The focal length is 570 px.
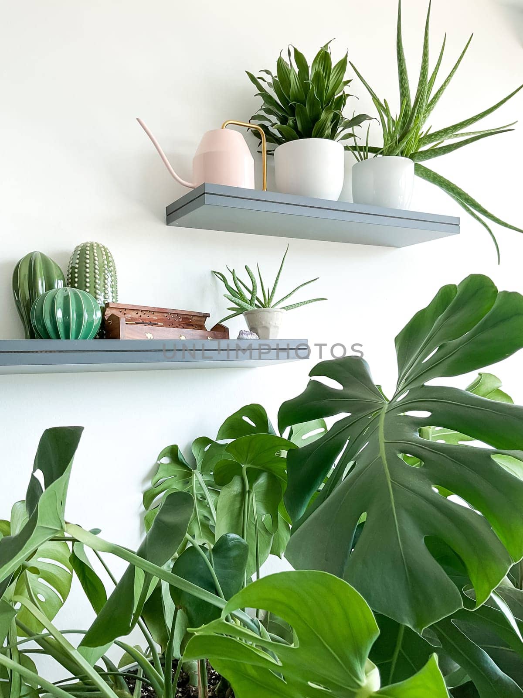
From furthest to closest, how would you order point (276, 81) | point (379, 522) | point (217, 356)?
1. point (276, 81)
2. point (217, 356)
3. point (379, 522)

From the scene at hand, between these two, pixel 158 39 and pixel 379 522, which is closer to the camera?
pixel 379 522

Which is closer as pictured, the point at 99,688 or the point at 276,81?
the point at 99,688

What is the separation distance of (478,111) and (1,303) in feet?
4.61

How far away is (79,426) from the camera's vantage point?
1.52 ft

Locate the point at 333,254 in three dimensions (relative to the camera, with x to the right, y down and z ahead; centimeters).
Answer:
(18, -23, 140)

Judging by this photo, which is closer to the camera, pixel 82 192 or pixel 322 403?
pixel 322 403

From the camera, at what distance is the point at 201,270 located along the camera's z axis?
1.22 meters

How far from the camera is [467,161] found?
5.34 feet

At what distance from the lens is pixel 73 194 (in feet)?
3.53

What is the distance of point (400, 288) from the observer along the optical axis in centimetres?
151

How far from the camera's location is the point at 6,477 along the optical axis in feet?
3.30

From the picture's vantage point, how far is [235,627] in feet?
1.12

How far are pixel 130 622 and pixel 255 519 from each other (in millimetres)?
463

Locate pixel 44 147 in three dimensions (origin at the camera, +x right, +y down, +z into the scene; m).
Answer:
(-0.40, -0.37, 1.05)

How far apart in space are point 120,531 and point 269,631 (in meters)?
0.35

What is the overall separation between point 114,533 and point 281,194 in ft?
2.41

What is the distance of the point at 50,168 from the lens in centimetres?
106

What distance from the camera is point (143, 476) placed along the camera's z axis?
3.73 feet

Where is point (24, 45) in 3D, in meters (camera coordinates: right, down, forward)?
(-0.43, -0.56, 1.04)

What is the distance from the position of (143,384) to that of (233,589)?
58 cm

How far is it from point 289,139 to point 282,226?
0.19 meters

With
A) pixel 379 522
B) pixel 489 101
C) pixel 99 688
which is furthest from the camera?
pixel 489 101
